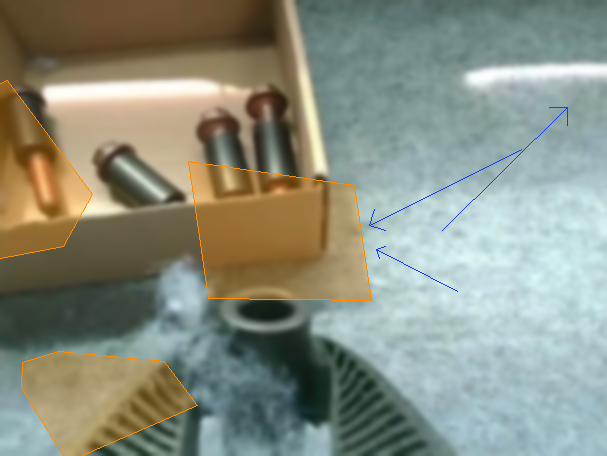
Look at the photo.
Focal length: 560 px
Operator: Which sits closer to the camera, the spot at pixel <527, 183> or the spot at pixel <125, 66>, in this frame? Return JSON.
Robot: {"estimate": "spot at pixel <527, 183>"}
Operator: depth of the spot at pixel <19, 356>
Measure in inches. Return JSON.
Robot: {"estimate_in": 8.5}
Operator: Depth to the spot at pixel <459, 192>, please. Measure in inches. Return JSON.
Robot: {"estimate_in": 10.2}
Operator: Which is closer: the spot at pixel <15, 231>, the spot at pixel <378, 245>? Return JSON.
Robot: {"estimate": "spot at pixel <15, 231>"}
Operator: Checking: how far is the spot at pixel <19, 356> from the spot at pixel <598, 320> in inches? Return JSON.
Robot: {"estimate_in": 9.0}
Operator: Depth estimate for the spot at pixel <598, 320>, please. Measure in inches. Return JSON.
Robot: {"estimate_in": 8.8}
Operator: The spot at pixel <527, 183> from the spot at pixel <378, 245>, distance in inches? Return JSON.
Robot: {"estimate_in": 3.1}
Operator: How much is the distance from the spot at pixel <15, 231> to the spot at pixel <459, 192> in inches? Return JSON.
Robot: {"estimate_in": 7.3}
